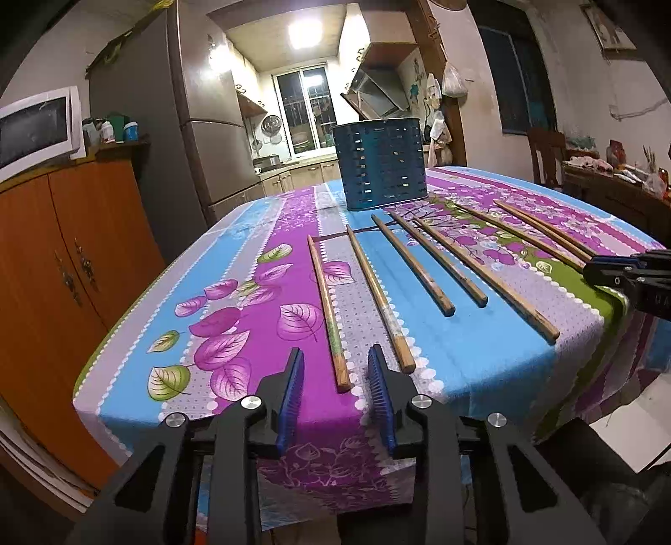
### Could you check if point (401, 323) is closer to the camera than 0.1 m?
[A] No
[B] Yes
A

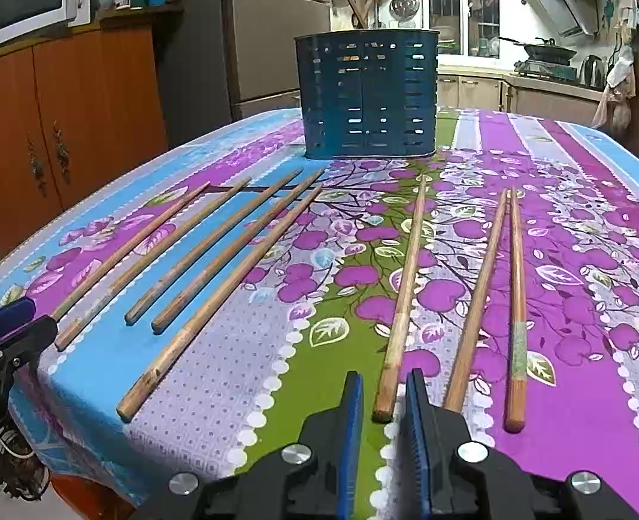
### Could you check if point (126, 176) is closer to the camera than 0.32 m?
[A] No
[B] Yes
A

